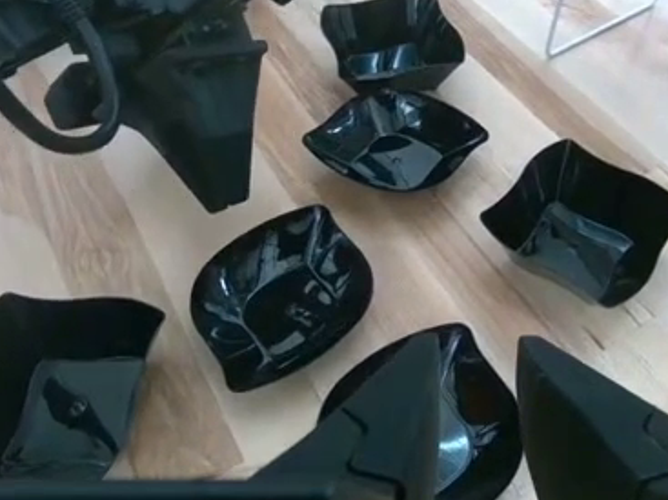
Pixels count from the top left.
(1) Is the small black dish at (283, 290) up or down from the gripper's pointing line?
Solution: Down
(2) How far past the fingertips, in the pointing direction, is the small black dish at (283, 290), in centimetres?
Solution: 17.5cm
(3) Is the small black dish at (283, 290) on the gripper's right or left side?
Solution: Left
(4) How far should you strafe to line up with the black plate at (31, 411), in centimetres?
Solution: 17.9cm to the left
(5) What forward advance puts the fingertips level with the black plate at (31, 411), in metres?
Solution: 0.117m
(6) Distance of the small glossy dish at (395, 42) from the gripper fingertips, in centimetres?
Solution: 34.6cm
